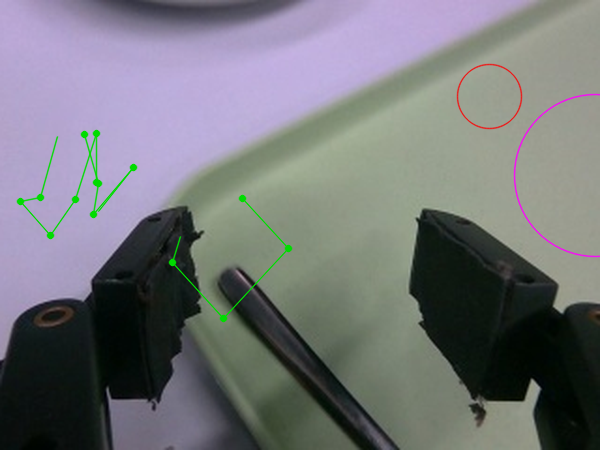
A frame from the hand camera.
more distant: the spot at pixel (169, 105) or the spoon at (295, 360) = the spot at pixel (169, 105)
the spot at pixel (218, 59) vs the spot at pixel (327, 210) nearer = the spot at pixel (327, 210)
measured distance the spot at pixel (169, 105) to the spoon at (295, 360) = 12 cm
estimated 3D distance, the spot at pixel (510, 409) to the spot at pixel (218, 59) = 18 cm
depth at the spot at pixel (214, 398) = 11 cm
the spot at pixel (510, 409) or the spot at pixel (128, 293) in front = the spot at pixel (128, 293)
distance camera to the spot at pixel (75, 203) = 14 cm
